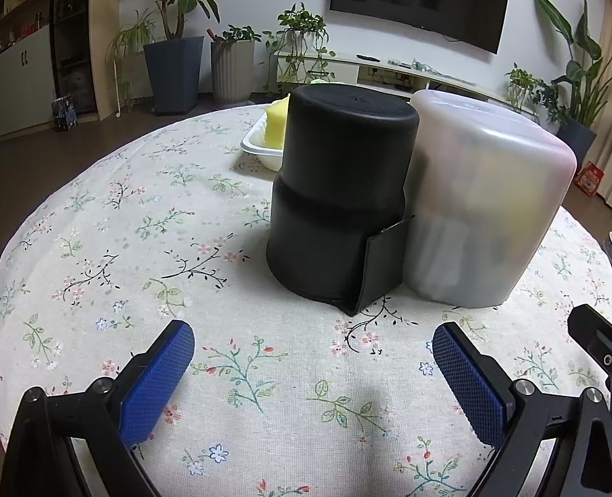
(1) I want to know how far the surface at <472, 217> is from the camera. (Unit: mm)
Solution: 136 millimetres
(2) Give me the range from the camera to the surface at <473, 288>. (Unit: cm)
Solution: 16.7 centimetres
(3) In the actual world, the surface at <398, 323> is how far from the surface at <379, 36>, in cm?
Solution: 211.4 centimetres
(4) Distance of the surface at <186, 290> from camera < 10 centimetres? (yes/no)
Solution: no
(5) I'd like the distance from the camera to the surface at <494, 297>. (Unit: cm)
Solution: 17.2 centimetres
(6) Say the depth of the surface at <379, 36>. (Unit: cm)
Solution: 157.7 centimetres
